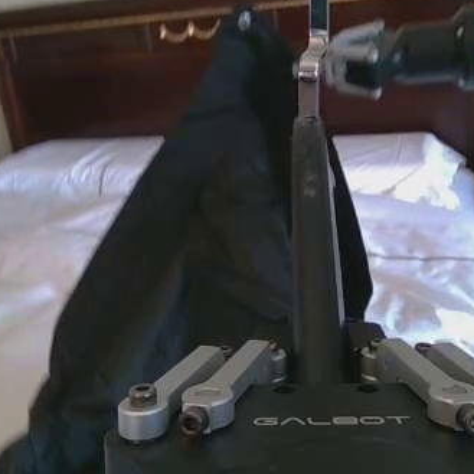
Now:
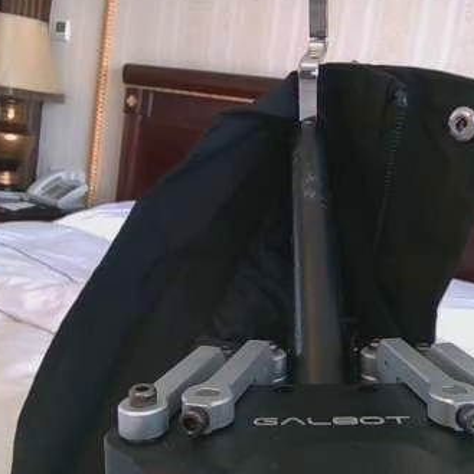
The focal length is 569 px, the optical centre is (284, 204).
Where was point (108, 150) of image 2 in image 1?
out of view
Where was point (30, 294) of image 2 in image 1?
out of view
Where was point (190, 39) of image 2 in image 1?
out of view
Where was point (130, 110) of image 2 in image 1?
out of view
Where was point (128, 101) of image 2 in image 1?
out of view
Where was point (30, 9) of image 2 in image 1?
out of view
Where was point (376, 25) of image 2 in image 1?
out of view
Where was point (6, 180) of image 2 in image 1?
out of view
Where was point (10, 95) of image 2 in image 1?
out of view
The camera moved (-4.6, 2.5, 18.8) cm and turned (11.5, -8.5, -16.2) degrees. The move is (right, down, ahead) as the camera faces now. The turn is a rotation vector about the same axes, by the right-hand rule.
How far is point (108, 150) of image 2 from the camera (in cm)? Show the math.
Match in image 1: out of view, so can't triangulate
Estimated depth ≈ 245.6 cm
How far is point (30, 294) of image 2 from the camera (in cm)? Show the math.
Match in image 1: out of view, so can't triangulate
Estimated depth ≈ 113.4 cm
